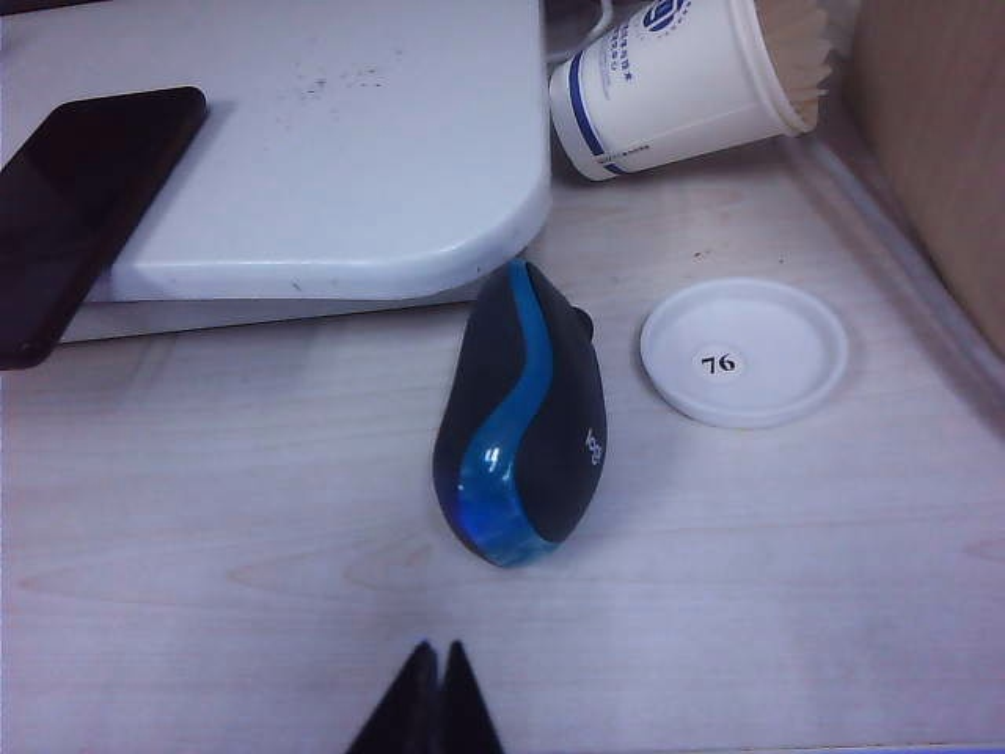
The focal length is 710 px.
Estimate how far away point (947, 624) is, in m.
0.186
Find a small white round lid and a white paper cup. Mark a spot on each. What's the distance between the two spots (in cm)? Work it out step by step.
Small white round lid: at (741, 352), depth: about 25.1 cm
White paper cup: at (679, 85), depth: about 27.0 cm
Offset across the image: about 10.3 cm
Depth offset = 27.0 - 25.1 = 1.9 cm
Total distance = sqrt(offset across the image^2 + depth offset^2) = sqrt(10.3^2 + 1.9^2) = 10.5 cm
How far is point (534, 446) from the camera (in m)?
0.186
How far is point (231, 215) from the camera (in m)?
0.262
